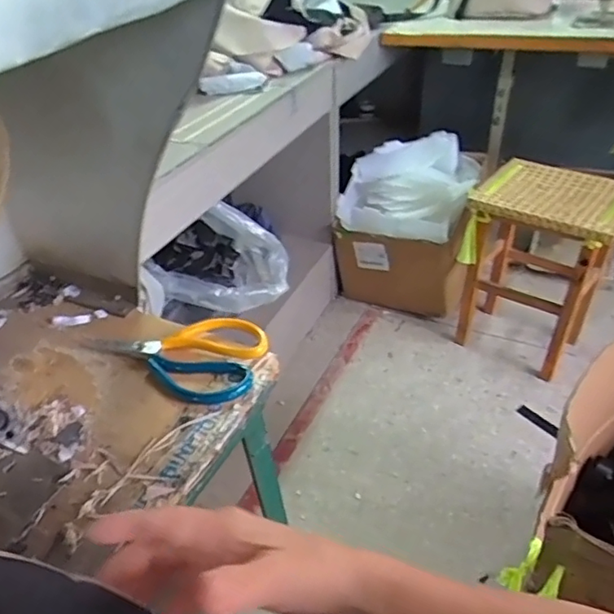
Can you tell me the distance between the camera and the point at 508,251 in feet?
5.681

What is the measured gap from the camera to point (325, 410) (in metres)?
1.559

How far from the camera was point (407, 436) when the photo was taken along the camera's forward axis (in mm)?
1503

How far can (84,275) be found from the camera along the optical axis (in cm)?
63.9

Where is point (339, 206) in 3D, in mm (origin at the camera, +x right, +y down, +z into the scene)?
(102, -316, 1814)

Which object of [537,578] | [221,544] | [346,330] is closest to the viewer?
[221,544]

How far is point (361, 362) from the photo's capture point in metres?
1.723

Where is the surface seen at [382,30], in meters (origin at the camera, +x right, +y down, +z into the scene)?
(0.224, -0.830, 1.751)

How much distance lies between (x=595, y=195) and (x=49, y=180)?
129.0 cm

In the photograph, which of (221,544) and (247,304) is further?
(247,304)

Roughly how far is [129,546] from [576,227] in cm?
126.9

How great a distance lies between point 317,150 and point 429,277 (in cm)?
51.5

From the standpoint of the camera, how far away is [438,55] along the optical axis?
1753 mm

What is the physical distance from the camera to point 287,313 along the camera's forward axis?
188.4cm

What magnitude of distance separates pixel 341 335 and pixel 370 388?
29.5 cm

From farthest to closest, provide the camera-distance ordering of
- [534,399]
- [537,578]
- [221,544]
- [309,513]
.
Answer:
[534,399], [309,513], [537,578], [221,544]

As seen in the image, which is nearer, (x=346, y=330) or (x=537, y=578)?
(x=537, y=578)

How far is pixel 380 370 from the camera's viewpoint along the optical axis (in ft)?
5.583

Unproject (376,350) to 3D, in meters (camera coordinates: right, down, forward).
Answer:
(0.211, 0.134, 1.759)

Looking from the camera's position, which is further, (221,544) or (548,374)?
(548,374)

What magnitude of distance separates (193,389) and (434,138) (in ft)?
5.149

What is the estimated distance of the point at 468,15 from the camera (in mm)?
1779

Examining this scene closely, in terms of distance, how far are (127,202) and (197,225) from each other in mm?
785
